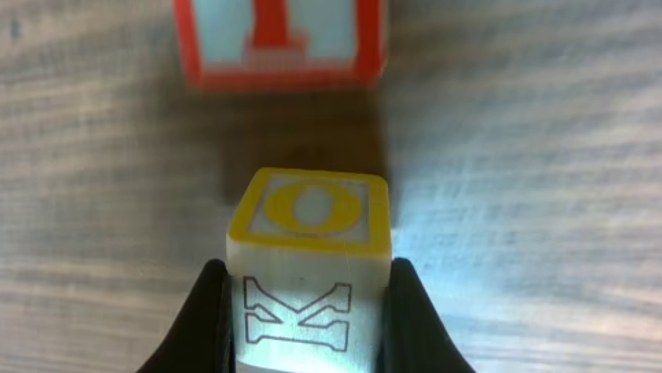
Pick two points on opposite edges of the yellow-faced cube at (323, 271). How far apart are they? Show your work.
True size ≈ 2.7 cm
Edges: (228, 270), (389, 273)
Size in the image = √((389 − 228)² + (273 − 270)²) = 161 px
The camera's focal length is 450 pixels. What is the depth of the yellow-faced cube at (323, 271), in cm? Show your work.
Depth = focal length × true size ÷ size in the image = 450 × 2.7 ÷ 161 = 7.5 cm
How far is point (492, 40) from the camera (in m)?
0.088
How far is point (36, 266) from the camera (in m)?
0.129
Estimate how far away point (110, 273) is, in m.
0.126
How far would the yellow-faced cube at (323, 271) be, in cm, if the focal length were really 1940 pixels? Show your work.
Depth = focal length × true size ÷ size in the image = 1940 × 2.7 ÷ 161 = 32.5 cm
